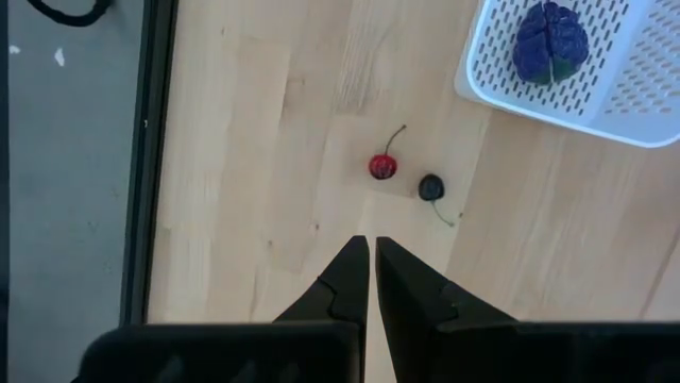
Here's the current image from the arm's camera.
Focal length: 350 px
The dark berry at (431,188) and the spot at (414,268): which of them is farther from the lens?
dark berry at (431,188)

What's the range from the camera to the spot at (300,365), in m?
0.036

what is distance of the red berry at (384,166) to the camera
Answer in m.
0.309

